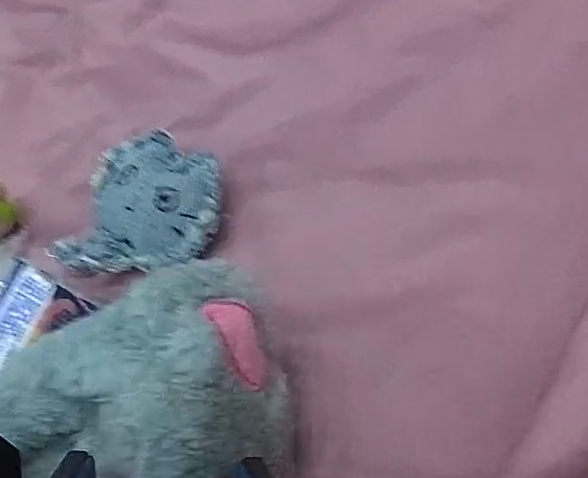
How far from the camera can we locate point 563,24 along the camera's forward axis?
0.859ft

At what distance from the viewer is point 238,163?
0.263 meters

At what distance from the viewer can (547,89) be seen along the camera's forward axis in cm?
24.8

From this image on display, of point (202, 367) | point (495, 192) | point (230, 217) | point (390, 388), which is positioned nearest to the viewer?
point (202, 367)

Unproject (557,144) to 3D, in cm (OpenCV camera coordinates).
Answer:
(9.9, -3.6, 23.4)

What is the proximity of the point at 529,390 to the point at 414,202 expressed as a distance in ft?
0.253

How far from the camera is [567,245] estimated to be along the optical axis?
212 millimetres

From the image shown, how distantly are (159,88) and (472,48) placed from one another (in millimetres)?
141

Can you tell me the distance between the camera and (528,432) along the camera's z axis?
172mm

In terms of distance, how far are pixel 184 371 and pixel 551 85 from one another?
0.185 meters

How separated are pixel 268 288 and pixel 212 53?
0.425ft

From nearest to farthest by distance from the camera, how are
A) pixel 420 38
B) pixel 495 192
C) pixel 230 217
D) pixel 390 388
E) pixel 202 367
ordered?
pixel 202 367 < pixel 390 388 < pixel 495 192 < pixel 230 217 < pixel 420 38

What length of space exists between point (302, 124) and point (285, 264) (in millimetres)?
63

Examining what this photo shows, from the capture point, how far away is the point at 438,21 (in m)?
0.275

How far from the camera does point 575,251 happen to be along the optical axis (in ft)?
0.691

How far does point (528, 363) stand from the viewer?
0.640 feet

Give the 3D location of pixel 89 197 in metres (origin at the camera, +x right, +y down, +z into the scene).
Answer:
(-0.088, -0.019, 0.280)

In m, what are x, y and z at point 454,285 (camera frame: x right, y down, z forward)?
(0.053, 0.014, 0.215)

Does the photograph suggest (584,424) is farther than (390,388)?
No

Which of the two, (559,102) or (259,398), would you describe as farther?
(559,102)

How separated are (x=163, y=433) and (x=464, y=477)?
91mm

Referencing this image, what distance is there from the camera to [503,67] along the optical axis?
0.841 ft

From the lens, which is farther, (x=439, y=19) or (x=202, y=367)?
(x=439, y=19)
